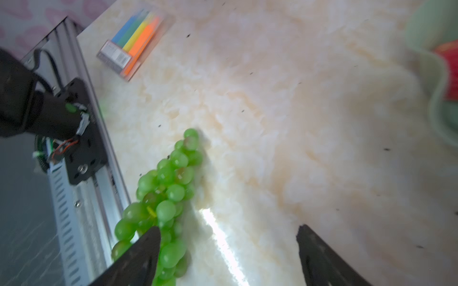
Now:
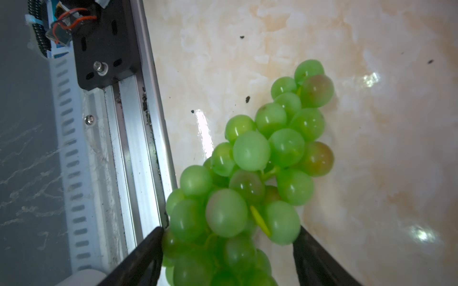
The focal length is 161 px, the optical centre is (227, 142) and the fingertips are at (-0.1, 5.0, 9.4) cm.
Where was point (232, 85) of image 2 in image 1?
[159, 152]
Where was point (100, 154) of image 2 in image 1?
[86, 224]
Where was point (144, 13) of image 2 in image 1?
[106, 129]
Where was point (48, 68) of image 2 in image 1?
[48, 180]
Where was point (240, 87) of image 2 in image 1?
[163, 152]
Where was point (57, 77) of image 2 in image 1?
[55, 184]
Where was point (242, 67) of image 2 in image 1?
[163, 140]
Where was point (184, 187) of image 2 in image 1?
[126, 218]
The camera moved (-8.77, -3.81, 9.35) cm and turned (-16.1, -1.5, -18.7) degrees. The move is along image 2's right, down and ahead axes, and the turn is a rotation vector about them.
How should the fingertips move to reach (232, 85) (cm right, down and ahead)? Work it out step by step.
Same point in image 1: (159, 152)
Lens distortion: small
Corrected for the turn = (159, 152) rotated by (16.1, 1.5, 18.7) degrees = (169, 84)
Disparity in x = 169 − 232 = -63 px
Pixels from centre = 169 − 227 = -58 px
Depth = (focal length × move right − pixels from centre × move ahead) / disparity = (161 × (-8.77) − (-58) × 9.35) / (-63) = (-1411.97 − (-542.3)) / (-63) = -869.67 / (-63) = 13.8 cm
Right of the camera ≈ 0.4 cm
Down from the camera ≈ -4.6 cm
From the fingertips = (right, down, depth) − fingertips = (0.4, -4.6, 13.8) − (-0.1, 5.0, 9.4) = (0.5, -9.6, 4.4) cm
Would closing now pinch that exact spot? no
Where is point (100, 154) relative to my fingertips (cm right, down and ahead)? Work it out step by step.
Same point in image 1: (86, 224)
Lens distortion: small, but non-square pixels can throw off triangulation
Depth ≈ 16.4 cm
Right of the camera = (x − centre x) × depth / focal length = (100 − 227) × 16.4 / 161 = -12.9 cm
Down from the camera = (y − centre y) × depth / focal length = (154 − 142) × 16.4 / 161 = 1.2 cm
From the fingertips = (right, down, depth) − fingertips = (-12.9, 1.2, 16.4) − (-0.1, 5.0, 9.4) = (-12.8, -3.8, 7.0) cm
Would closing now pinch that exact spot? no
